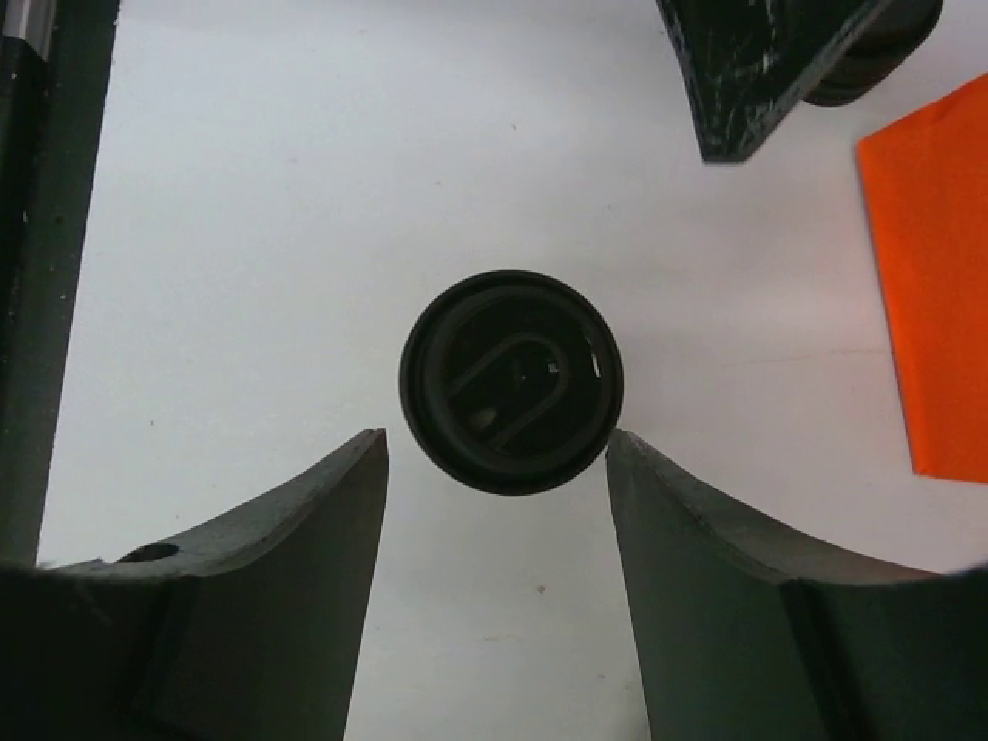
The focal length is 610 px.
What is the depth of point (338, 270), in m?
0.322
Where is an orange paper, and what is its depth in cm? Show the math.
Pixel: (923, 165)
Edges: (923, 108), (923, 473)
Span in pixels = 473 − 108 = 365 px
True span ≈ 20.5 cm
Distance from the camera = focal length × true span / span in pixels = 610 × 20.5 / 365 = 34.3 cm
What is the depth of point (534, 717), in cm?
31.3
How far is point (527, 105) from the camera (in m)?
0.349
